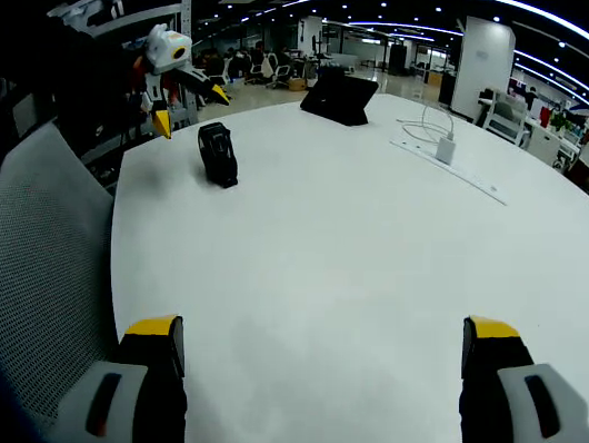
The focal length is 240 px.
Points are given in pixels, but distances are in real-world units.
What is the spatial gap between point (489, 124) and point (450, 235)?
286.5cm

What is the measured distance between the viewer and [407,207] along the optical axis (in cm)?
30.5

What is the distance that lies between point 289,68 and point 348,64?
1.541 metres

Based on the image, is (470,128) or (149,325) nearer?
(149,325)

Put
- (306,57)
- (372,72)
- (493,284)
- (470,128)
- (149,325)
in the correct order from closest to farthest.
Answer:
(149,325) < (493,284) < (470,128) < (306,57) < (372,72)

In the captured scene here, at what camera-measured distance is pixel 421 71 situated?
4.675m

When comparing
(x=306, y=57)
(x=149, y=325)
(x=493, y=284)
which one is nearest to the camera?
(x=149, y=325)

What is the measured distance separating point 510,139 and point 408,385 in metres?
2.970

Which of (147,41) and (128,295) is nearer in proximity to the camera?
(128,295)

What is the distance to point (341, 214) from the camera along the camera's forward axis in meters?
0.298

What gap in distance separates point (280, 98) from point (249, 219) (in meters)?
4.231

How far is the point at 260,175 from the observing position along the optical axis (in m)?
0.379

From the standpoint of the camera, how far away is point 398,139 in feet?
1.648

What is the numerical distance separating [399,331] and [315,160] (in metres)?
0.318

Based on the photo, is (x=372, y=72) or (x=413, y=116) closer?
(x=413, y=116)

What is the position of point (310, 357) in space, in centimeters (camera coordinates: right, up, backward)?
(1.1, -10.9, -16.7)

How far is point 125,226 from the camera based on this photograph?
29.3 centimetres

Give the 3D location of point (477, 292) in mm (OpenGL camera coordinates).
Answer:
(195, -81, -192)

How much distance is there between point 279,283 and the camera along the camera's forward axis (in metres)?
0.224

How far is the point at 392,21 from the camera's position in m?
4.300

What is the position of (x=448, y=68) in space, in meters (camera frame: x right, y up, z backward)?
(3.710, 3.757, -3.981)

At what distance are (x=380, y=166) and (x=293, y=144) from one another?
0.186 metres

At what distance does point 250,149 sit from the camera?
0.458 metres
